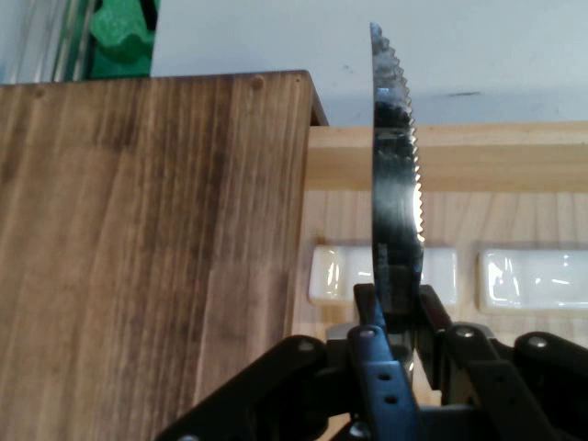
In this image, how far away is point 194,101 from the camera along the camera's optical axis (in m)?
0.367

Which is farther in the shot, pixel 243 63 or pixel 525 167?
pixel 243 63

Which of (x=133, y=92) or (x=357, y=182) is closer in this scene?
(x=133, y=92)

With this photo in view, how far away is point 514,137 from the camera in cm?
33.2

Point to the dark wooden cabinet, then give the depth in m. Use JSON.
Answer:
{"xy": [138, 249], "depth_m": 0.348}

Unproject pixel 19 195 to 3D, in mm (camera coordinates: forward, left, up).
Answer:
(382, 187, 17)

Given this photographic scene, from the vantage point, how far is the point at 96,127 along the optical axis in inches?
15.01

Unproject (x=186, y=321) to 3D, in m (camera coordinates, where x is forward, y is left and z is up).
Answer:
(0.327, 0.064, -0.060)

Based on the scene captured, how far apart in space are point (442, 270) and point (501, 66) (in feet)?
0.648

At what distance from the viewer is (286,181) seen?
0.336 m

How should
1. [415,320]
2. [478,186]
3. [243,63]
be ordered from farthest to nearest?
[243,63], [478,186], [415,320]

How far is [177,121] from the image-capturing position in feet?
1.199

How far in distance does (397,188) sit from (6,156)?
0.327 metres

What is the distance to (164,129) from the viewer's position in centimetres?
36.7

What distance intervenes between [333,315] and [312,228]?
0.234 ft

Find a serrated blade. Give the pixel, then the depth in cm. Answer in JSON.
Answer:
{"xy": [398, 193], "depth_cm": 16.6}

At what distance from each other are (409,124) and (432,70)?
0.347 meters

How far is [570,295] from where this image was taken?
0.368 m

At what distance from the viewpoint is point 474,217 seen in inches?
16.32
